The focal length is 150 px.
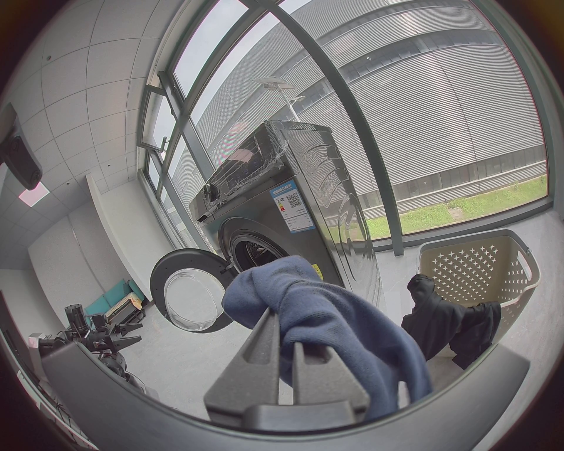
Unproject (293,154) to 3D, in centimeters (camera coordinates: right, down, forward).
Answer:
(2.1, -14.2, 28.7)

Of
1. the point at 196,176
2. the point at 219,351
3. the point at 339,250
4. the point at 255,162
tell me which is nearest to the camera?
the point at 255,162

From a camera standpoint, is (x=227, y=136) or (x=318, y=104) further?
(x=227, y=136)

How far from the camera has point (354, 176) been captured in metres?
0.902

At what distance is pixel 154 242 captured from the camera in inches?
119.05

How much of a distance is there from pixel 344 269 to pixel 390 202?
2.069ft

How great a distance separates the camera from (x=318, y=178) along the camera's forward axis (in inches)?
13.57

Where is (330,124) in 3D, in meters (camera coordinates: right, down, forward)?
(0.299, -0.627, 0.821)

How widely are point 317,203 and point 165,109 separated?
2.708 m

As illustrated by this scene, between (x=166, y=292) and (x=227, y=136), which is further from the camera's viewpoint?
(x=227, y=136)

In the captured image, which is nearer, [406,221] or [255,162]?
[255,162]

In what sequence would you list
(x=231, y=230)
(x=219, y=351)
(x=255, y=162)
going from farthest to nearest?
1. (x=219, y=351)
2. (x=231, y=230)
3. (x=255, y=162)

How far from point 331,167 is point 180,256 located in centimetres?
67.5

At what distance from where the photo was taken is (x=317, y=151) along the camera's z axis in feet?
1.225

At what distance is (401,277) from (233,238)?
893mm

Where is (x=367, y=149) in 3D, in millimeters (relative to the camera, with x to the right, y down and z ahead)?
(436, -390, 680)

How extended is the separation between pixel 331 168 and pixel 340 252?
247 millimetres

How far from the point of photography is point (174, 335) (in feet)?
3.610

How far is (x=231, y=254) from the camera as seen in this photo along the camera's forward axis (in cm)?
63.7

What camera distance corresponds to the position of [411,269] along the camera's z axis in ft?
2.261

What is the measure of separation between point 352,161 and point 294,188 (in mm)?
779

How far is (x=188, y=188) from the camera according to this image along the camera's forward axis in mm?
2156

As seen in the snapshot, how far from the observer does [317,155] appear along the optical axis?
14.59 inches
